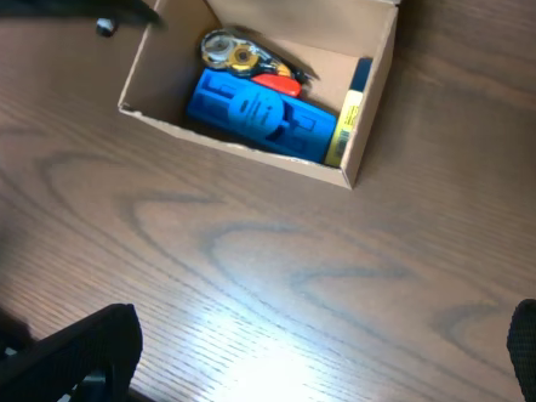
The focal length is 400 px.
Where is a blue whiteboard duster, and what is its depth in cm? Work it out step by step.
Position in the image: (233, 103)
Edges: (195, 91), (328, 142)
Apparent size = √((328 − 195)² + (142 − 91)²) = 142 px
True size ≈ 14.2 cm
Depth = focal length × true size / apparent size = 400 × 14.2 / 142 = 40.0 cm
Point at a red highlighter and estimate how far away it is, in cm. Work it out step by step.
Position in the image: (277, 83)
Edges: (257, 75), (301, 90)
Apparent size = √((301 − 257)² + (90 − 75)²) = 46 px
True size ≈ 4.5 cm
Depth = focal length × true size / apparent size = 400 × 4.5 / 46 = 39.1 cm
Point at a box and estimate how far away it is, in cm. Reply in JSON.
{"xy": [321, 12], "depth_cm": 33.7}
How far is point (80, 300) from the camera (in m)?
0.399
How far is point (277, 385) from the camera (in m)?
0.362
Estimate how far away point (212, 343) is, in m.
0.376
